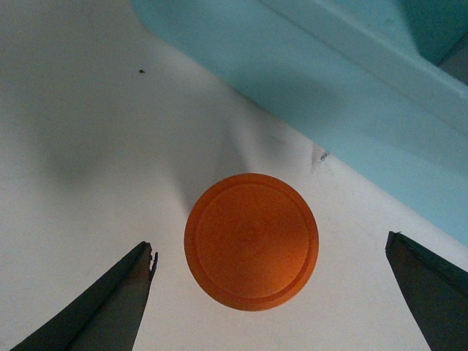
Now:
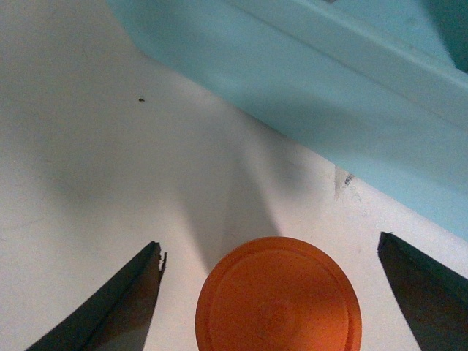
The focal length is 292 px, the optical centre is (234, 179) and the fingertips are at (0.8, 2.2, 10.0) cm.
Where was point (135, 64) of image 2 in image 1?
[138, 38]
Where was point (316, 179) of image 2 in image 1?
[295, 153]
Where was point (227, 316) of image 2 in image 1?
[211, 232]
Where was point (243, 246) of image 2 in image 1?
[230, 178]
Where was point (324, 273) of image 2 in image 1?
[293, 207]
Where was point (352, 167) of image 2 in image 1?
[327, 144]
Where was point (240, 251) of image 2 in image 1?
[228, 182]
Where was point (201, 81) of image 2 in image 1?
[198, 58]
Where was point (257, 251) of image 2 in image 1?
[241, 183]
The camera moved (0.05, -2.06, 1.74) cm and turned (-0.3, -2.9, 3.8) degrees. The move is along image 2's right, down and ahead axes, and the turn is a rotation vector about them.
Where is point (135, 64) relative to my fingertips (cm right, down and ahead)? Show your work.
Same point in image 1: (138, 38)
Lens distortion: small
With the camera's turn undone = (138, 38) rotated by (0.3, 2.9, -3.8) degrees = (145, 44)
Disparity in y = 44 - 64 = -20 px
Pixels from centre = 44 - 179 = -135 px
Depth = (focal length * move down - pixels from centre * move ahead) / disparity = (292 * (-2.06) - (-135) * 1.74) / (-20) = (-601.52 - (-234.9)) / (-20) = -366.62 / (-20) = 18.3 cm
Right of the camera = (x - centre x) * depth / focal length = (135 - 234) * 18.3 / 292 = -6.2 cm
Down from the camera = (y - centre y) * depth / focal length = (64 - 179) * 18.3 / 292 = -7.2 cm
Offset = (right, down, depth) - fingertips = (-6.2, -7.2, 18.3) - (0.8, 2.2, 10.0) = (-7.0, -9.4, 8.3) cm
Would closing now pinch that exact spot? no
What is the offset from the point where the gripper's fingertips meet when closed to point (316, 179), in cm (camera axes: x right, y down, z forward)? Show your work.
Same point in image 1: (295, 153)
Lens distortion: small
With the camera's turn undone = (295, 153) rotated by (0.3, 2.9, -3.8) degrees = (309, 147)
Disparity in y = 147 - 179 = -32 px
Pixels from centre = 147 - 179 = -32 px
Depth = (focal length * move down - pixels from centre * move ahead) / disparity = (292 * (-2.06) - (-32) * 1.74) / (-32) = (-601.52 - (-55.68)) / (-32) = -545.84 / (-32) = 17.1 cm
Right of the camera = (x - centre x) * depth / focal length = (316 - 234) * 17.1 / 292 = 4.8 cm
Down from the camera = (y - centre y) * depth / focal length = (179 - 179) * 17.1 / 292 = 0.0 cm
Offset = (right, down, depth) - fingertips = (4.8, 0.0, 17.1) - (0.8, 2.2, 10.0) = (4.0, -2.2, 7.1) cm
Would closing now pinch that exact spot? no
